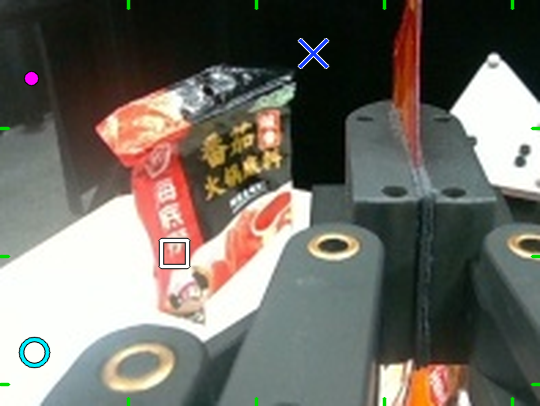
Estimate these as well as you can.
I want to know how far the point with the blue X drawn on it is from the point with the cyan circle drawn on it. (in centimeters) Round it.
86 centimeters
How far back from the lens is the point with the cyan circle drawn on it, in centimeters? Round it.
51 centimeters
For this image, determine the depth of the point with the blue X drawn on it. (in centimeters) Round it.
121 centimeters
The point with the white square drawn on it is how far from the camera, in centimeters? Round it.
44 centimeters
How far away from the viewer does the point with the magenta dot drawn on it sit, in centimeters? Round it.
262 centimeters
